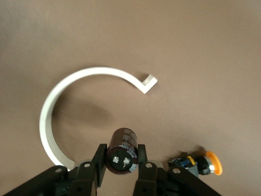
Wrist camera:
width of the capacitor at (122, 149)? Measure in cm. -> Roughly 2.7 cm.
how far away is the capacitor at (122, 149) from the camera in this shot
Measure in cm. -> Roughly 13.9 cm.
